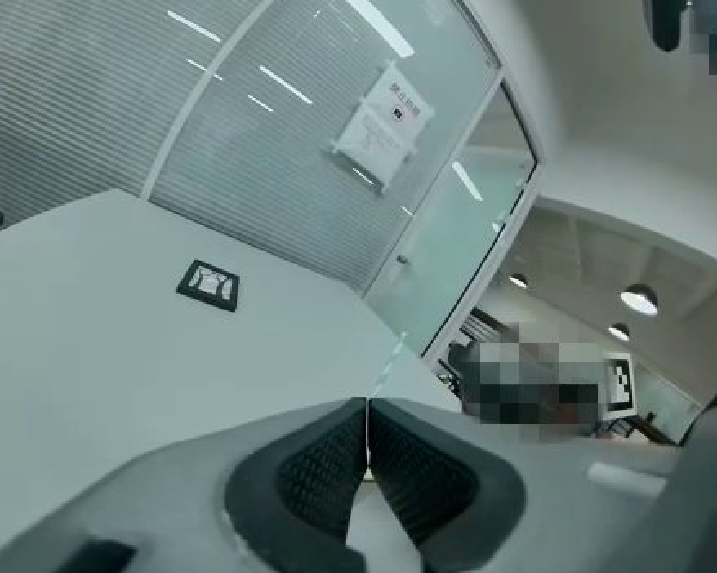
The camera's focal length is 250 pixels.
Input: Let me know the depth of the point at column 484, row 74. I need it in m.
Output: It's 1.036 m away.
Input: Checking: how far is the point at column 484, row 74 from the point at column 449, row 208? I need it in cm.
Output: They're about 103.2 cm apart.
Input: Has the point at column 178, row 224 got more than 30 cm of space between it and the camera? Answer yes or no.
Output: yes
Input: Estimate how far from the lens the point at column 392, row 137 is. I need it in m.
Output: The camera is 0.990 m from the point at column 392, row 137.
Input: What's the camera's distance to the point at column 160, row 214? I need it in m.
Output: The camera is 0.636 m from the point at column 160, row 214.
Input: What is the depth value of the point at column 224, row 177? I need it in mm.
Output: The depth is 779 mm.
